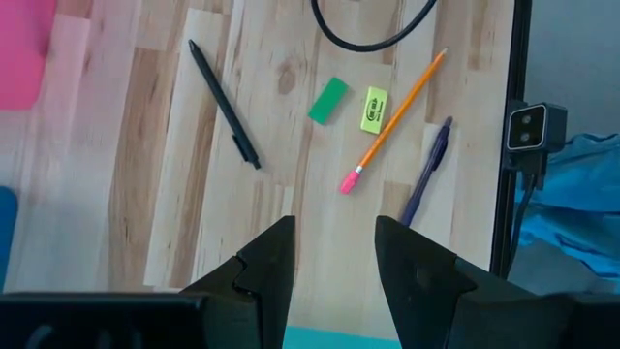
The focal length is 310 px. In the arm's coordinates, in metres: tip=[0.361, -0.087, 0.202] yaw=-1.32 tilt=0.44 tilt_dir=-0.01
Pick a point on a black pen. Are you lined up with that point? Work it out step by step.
Black pen: at (239, 137)
Where the gripper would land: (297, 212)
Error right in the image ≈ -0.058 m
Error up in the image ≈ 0.076 m
Image right, in the arm's axes = (cos(yaw), sin(yaw)) = (cos(-1.32), sin(-1.32)) = (0.248, -0.969)
Image up, in the arm's axes = (-sin(yaw), cos(yaw)) = (0.969, 0.248)
Move = error right * image right + error up * image up = -0.058 * (0.248, -0.969) + 0.076 * (0.969, 0.248) = (0.059, 0.075) m
Target = tip + move = (0.361, -0.087) + (0.059, 0.075) = (0.420, -0.012) m
Length of the move = sqrt(0.059^2 + 0.075^2) = 0.095 m
Lined up (within 0.02 m)? 0.095 >= 0.02, so no
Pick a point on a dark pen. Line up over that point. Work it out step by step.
Dark pen: at (438, 151)
Where the gripper would land: (297, 212)
Error right in the image ≈ 0.152 m
Error up in the image ≈ 0.064 m
Image right, in the arm's axes = (cos(yaw), sin(yaw)) = (cos(-1.32), sin(-1.32)) = (0.248, -0.969)
Image up, in the arm's axes = (-sin(yaw), cos(yaw)) = (0.969, 0.248)
Move = error right * image right + error up * image up = 0.152 * (0.248, -0.969) + 0.064 * (0.969, 0.248) = (0.100, -0.131) m
Target = tip + move = (0.361, -0.087) + (0.100, -0.131) = (0.461, -0.218) m
Length of the move = sqrt(0.100^2 + (-0.131)^2) = 0.165 m
Lined up already (within 0.02 m)? 0.165 >= 0.02, so no
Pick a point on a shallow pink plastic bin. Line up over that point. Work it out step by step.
Shallow pink plastic bin: at (24, 87)
Where the gripper would land: (297, 212)
Error right in the image ≈ -0.259 m
Error up in the image ≈ 0.120 m
Image right, in the arm's axes = (cos(yaw), sin(yaw)) = (cos(-1.32), sin(-1.32)) = (0.248, -0.969)
Image up, in the arm's axes = (-sin(yaw), cos(yaw)) = (0.969, 0.248)
Move = error right * image right + error up * image up = -0.259 * (0.248, -0.969) + 0.120 * (0.969, 0.248) = (0.052, 0.281) m
Target = tip + move = (0.361, -0.087) + (0.052, 0.281) = (0.413, 0.194) m
Length of the move = sqrt(0.052^2 + 0.281^2) = 0.286 m
Lined up already (within 0.02 m)? 0.286 >= 0.02, so no
